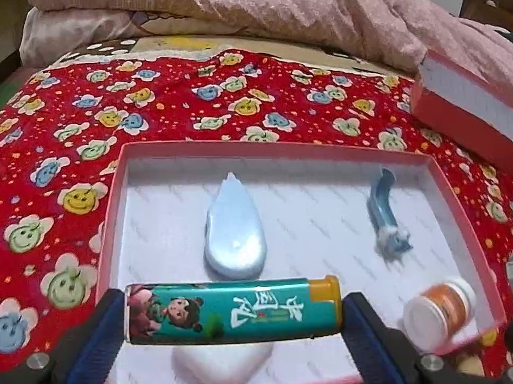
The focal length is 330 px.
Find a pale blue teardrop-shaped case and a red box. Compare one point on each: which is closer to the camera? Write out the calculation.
Pale blue teardrop-shaped case: pixel (235, 244), depth ~ 21.2 cm
Red box: pixel (492, 131), depth ~ 33.5 cm
Compare the depths: 21.2 < 33.5
Answer: pale blue teardrop-shaped case
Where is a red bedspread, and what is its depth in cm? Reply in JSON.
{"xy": [14, 230], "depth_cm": 20.6}
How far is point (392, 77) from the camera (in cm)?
51.9
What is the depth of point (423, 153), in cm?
34.5
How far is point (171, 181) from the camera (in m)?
0.253
